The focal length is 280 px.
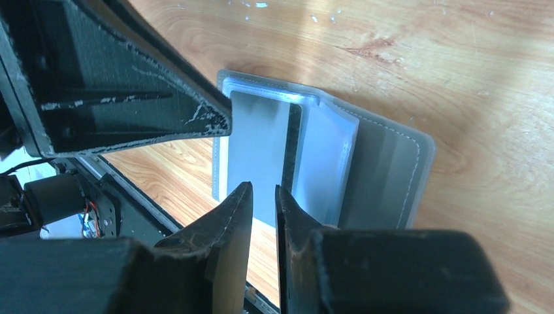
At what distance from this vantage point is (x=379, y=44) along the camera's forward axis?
0.440 feet

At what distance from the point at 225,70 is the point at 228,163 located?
0.07 m

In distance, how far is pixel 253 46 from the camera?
7.04 inches

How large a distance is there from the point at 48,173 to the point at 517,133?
586 mm

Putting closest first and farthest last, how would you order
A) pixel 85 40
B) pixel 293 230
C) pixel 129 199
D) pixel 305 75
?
pixel 293 230
pixel 85 40
pixel 305 75
pixel 129 199

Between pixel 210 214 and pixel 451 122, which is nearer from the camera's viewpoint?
pixel 210 214

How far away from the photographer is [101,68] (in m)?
0.12

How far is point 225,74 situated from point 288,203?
0.399ft

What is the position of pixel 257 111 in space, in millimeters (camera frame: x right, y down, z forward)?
(-11, -27, 175)

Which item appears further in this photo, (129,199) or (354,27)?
(129,199)

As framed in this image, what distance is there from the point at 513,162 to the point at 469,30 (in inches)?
2.25

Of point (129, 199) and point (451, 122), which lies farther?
point (129, 199)

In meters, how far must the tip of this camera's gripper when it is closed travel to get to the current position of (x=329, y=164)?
0.04

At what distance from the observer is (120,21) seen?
0.371ft

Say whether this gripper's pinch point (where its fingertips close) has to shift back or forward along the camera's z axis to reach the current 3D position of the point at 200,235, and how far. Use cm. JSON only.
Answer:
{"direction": "back", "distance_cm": 6.8}

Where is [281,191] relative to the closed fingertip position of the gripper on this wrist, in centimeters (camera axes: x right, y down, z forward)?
(1.0, -0.1, -2.0)

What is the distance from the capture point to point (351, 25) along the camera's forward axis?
14.0cm

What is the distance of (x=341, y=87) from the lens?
15.1cm

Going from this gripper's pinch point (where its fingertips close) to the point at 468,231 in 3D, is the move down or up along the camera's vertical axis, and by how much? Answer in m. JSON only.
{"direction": "down", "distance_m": 0.018}

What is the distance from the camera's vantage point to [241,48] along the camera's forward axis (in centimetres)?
18.5

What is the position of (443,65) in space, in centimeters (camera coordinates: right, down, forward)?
(7.4, -3.9, 12.1)

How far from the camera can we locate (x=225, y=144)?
19.9 centimetres

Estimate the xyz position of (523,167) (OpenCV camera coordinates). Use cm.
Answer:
(10.2, 0.5, 11.3)

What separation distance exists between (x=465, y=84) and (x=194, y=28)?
178 millimetres

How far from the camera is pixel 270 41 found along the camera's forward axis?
170mm

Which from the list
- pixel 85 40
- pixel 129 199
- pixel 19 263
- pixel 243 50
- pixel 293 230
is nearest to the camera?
pixel 19 263

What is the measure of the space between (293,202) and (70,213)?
41.0cm
